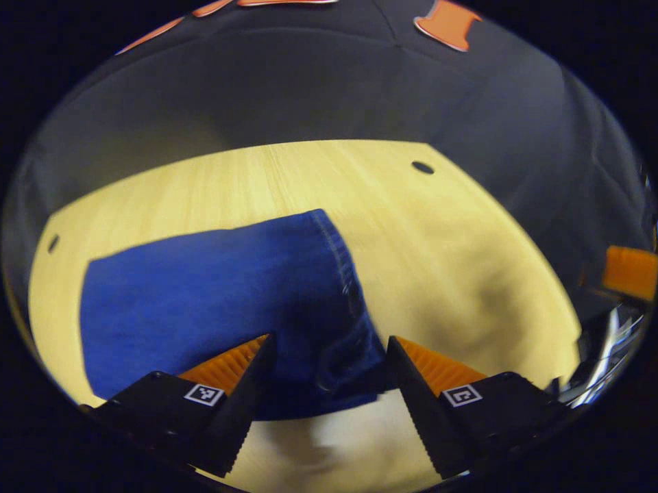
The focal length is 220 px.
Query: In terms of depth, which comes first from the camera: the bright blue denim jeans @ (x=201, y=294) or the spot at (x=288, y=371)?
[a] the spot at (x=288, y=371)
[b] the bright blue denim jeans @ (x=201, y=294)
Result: [a] the spot at (x=288, y=371)
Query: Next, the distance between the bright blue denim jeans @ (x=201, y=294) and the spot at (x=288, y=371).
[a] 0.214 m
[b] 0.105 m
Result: [b] 0.105 m
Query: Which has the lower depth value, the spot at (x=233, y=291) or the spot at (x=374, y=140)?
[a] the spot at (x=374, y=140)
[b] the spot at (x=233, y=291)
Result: [b] the spot at (x=233, y=291)
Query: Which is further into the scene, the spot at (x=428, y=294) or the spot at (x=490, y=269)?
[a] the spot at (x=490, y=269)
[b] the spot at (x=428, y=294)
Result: [a] the spot at (x=490, y=269)
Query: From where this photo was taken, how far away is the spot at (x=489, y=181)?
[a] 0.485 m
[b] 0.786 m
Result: [a] 0.485 m
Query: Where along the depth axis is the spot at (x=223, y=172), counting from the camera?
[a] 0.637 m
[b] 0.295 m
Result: [b] 0.295 m
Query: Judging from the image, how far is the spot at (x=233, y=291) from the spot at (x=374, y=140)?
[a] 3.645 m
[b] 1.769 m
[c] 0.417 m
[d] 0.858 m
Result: [c] 0.417 m
